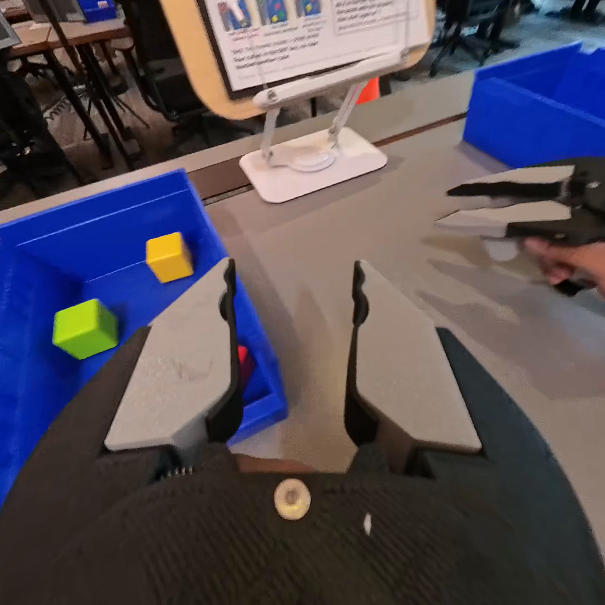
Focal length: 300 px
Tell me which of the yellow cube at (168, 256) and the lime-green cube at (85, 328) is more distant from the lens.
the yellow cube
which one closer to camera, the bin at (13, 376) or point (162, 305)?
the bin at (13, 376)
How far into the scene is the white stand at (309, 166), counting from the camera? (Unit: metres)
~0.496 metres
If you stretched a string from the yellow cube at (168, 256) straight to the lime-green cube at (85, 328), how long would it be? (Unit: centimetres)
~11.1 centimetres
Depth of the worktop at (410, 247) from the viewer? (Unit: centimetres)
~38.8 centimetres
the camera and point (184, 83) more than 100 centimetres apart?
yep
